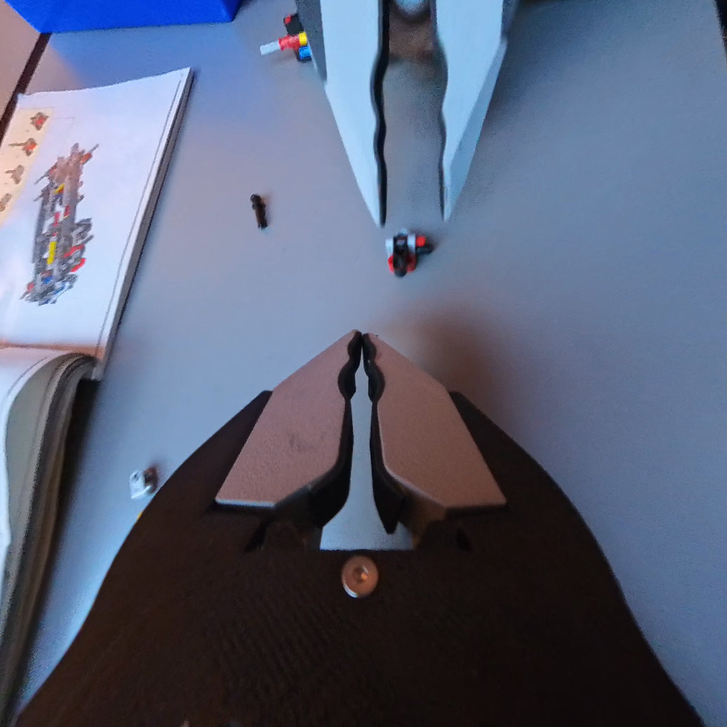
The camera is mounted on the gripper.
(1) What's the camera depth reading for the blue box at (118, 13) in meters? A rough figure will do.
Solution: 0.29 meters
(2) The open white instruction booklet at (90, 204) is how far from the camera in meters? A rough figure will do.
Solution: 0.25 meters
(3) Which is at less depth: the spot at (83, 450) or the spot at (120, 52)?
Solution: the spot at (83, 450)
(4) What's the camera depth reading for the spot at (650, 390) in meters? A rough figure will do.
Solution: 0.14 meters
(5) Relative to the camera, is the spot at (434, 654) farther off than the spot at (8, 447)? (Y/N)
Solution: N
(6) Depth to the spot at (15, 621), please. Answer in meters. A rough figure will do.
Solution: 0.16 meters
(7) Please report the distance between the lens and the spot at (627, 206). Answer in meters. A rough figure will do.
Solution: 0.16 meters
